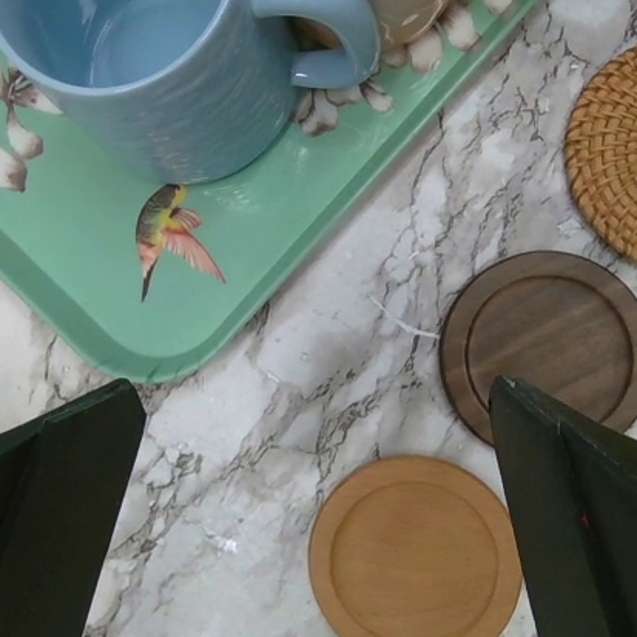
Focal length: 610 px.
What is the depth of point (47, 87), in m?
0.20
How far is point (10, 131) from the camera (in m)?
0.29
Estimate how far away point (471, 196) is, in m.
0.27
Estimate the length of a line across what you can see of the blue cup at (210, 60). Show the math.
Real size ≈ 12.9 cm
Opposite edges: (11, 60), (377, 60)
Size in the image = 377 - 11 = 366 px
